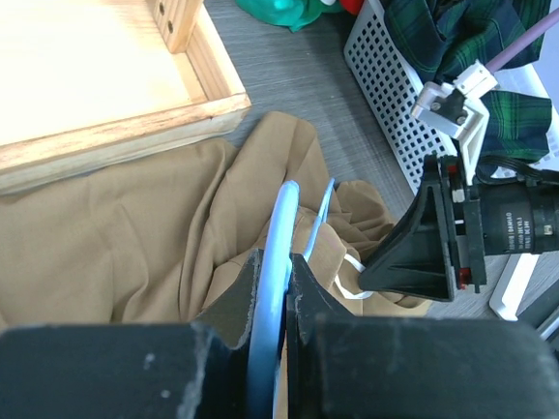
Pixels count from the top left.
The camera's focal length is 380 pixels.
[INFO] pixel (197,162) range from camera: 0.363 metres
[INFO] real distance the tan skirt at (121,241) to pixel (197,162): 0.104 metres
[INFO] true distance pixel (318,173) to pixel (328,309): 0.326 metres
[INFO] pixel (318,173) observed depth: 0.407 metres
